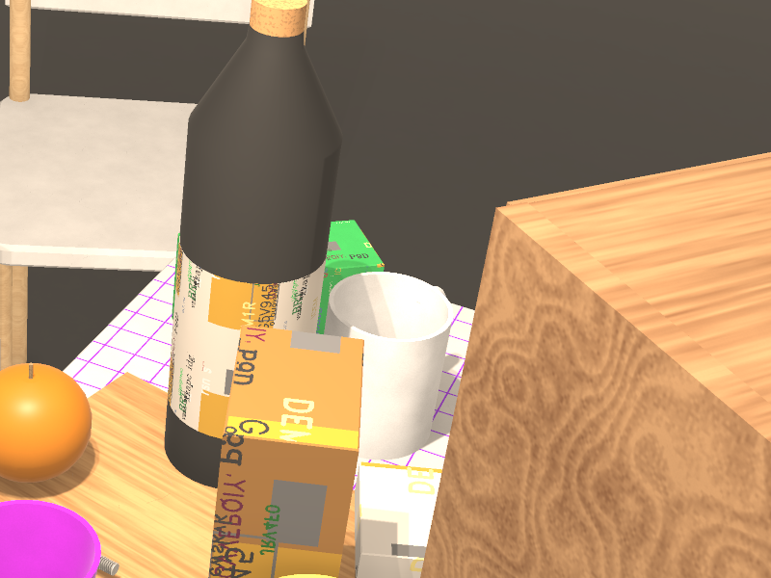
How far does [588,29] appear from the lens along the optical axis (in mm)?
3866

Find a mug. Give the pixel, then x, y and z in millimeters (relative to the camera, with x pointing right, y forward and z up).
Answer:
(391, 362), at (4, 943, -46)

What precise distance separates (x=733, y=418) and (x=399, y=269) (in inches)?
85.39

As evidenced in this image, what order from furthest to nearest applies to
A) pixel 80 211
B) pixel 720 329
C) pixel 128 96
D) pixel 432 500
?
pixel 128 96, pixel 80 211, pixel 432 500, pixel 720 329

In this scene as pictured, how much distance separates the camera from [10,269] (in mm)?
1814

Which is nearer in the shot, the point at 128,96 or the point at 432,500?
the point at 432,500

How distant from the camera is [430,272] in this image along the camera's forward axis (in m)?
2.75

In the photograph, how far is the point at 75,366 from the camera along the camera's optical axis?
1.02 metres

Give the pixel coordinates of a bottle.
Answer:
(248, 223)

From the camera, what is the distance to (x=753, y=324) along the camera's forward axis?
637mm

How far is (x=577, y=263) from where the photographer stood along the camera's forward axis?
2.160 ft

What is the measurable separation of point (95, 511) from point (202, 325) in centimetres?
13.5

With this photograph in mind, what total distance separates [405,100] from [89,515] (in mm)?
2525

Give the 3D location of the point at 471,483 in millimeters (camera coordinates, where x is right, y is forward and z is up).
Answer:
(43, 753, -98)

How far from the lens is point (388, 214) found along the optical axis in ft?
9.55

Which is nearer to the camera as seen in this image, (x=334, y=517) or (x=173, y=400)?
(x=334, y=517)

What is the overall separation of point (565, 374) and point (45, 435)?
355 millimetres

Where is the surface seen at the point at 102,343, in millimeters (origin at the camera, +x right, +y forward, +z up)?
(-199, 1052, -38)

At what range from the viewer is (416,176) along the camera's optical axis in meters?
3.06
